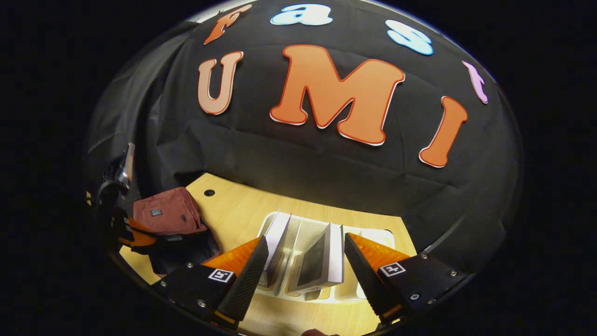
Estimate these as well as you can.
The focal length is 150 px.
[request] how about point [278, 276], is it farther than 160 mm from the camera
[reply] Yep.
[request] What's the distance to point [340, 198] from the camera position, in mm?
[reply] I'd say 611 mm.
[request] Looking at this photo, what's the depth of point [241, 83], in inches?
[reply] Somewhere near 15.9 in.
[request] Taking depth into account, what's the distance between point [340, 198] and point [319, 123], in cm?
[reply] approx 36.1 cm
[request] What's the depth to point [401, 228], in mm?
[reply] Roughly 566 mm.
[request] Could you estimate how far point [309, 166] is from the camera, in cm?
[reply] It's 54.7 cm away.
